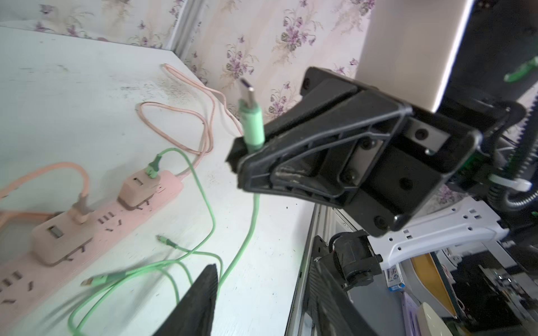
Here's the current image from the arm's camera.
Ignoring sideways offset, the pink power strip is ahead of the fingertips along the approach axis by 12.4 cm.
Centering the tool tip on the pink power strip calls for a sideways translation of 19.6 cm left.
